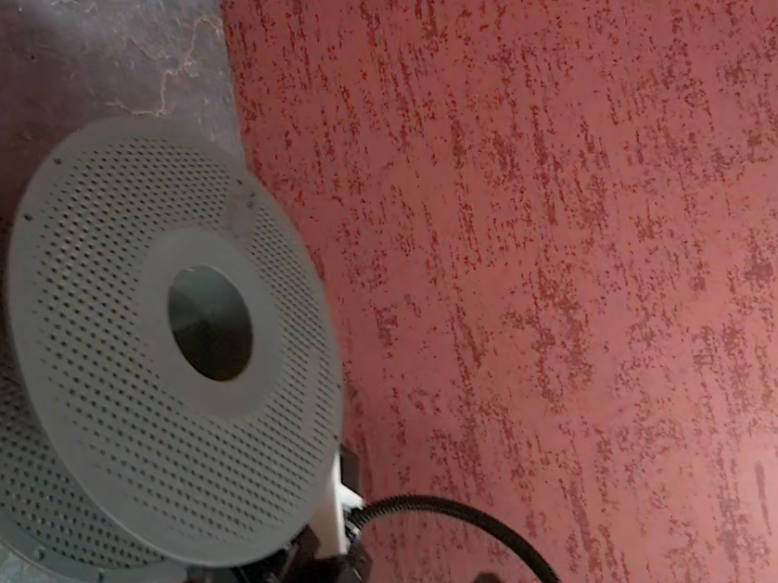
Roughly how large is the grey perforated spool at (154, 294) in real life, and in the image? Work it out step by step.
Actual size ≈ 18.9 cm
Edges: (82, 131), (268, 552)
Size in pixels = √((268 - 82)² + (552 - 131)²) = 460 px
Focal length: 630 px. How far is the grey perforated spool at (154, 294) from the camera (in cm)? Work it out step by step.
Distance from the camera = focal length · actual size / size in pixels = 630 · 18.9 / 460 = 25.9 cm
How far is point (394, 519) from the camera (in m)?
0.70
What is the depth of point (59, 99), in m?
0.41
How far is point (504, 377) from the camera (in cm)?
65.9
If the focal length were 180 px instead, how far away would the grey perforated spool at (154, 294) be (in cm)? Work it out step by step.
Distance from the camera = focal length · actual size / size in pixels = 180 · 18.9 / 460 = 7.4 cm
